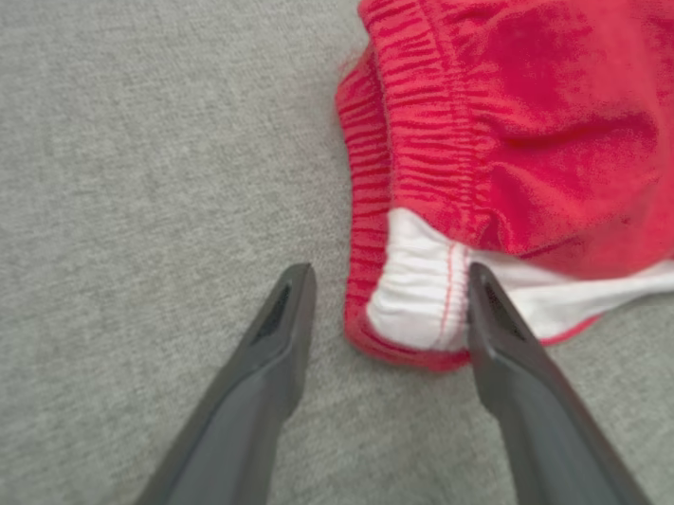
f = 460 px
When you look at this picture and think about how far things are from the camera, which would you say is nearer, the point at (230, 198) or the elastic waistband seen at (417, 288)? elastic waistband seen at (417, 288)
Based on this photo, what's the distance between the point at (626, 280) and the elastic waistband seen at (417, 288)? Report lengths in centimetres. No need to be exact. 6
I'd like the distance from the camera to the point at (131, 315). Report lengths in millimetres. 103
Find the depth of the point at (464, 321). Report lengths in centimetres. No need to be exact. 10
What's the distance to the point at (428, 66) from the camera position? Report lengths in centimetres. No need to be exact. 10
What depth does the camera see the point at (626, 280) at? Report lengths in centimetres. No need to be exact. 11
